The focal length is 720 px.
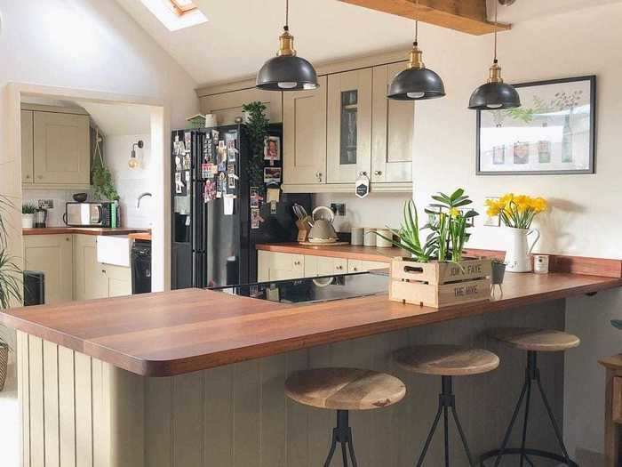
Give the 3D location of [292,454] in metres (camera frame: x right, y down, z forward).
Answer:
(-0.06, 0.77, 2.49)

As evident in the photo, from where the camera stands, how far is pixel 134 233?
22.2 feet

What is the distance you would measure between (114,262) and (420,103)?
3743mm

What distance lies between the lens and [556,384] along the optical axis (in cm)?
371

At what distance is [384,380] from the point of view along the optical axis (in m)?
2.31

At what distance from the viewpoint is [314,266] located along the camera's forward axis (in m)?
5.14

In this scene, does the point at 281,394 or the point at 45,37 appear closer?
the point at 281,394

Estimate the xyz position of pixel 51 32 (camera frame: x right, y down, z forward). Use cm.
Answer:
(-194, -150, 535)

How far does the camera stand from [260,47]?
5527mm

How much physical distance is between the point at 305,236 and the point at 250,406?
346cm

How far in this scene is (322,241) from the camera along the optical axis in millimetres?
5457

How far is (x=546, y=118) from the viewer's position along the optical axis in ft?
12.1

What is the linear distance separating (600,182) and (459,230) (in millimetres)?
1203

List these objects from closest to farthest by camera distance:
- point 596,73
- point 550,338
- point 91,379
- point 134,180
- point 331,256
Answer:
point 91,379, point 550,338, point 596,73, point 331,256, point 134,180

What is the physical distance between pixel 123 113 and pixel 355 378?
556 centimetres

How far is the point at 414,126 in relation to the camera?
14.3ft

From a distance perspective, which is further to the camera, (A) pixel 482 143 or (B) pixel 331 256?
(B) pixel 331 256

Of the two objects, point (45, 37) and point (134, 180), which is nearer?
point (45, 37)

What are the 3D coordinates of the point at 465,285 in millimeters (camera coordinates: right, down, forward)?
(570, 194, 2650)

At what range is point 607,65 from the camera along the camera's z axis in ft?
11.4

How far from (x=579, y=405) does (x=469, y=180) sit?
133 centimetres

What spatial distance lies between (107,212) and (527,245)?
201 inches

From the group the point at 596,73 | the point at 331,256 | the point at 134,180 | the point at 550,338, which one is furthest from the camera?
the point at 134,180
